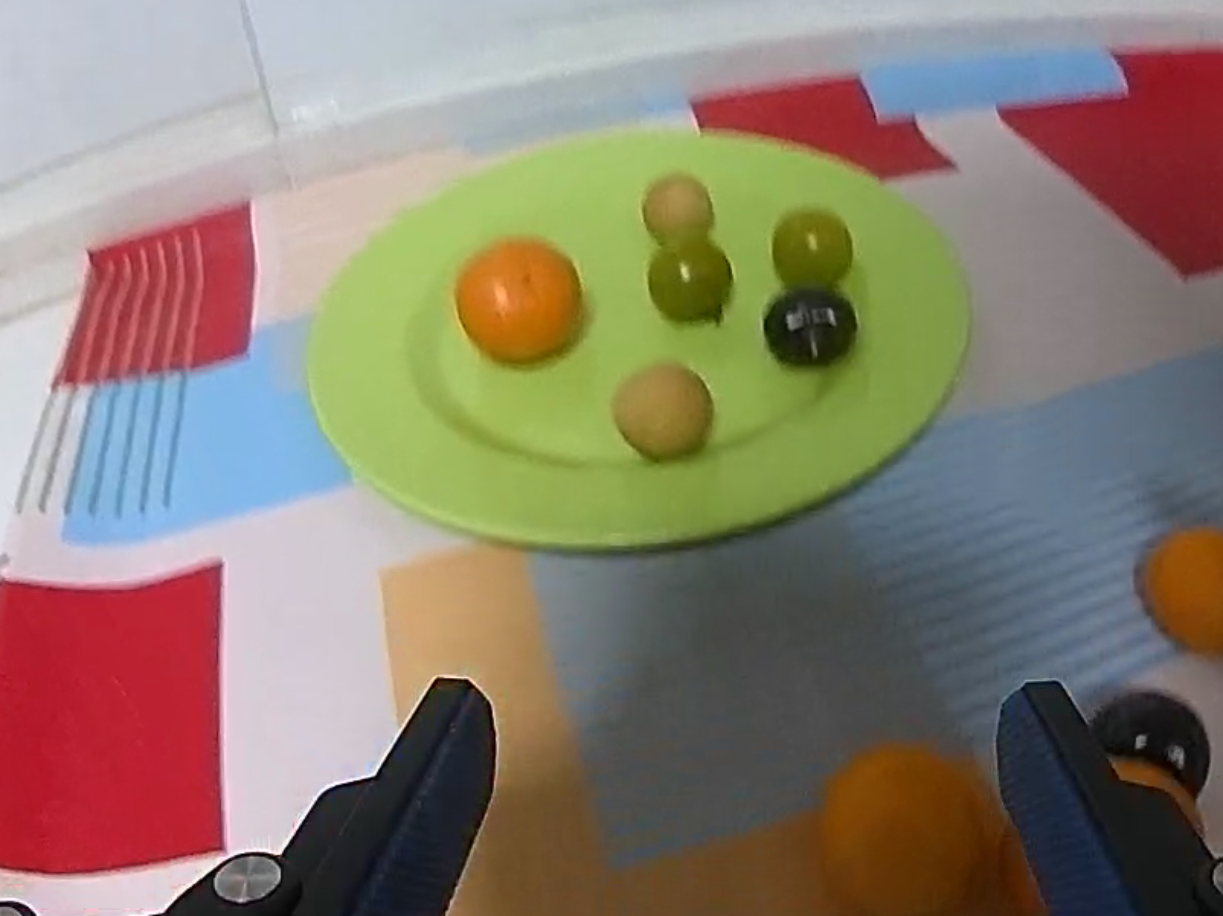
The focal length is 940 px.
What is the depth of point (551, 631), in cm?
23.1
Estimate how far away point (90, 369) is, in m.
0.30
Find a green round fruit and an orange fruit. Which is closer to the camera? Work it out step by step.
Green round fruit: at (812, 243), depth ≈ 30.9 cm
Orange fruit: at (514, 297), depth ≈ 27.6 cm
Depths: 27.6 < 30.9
Closer: orange fruit
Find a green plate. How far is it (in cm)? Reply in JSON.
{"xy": [514, 456], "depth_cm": 26.1}
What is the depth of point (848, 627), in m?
0.23
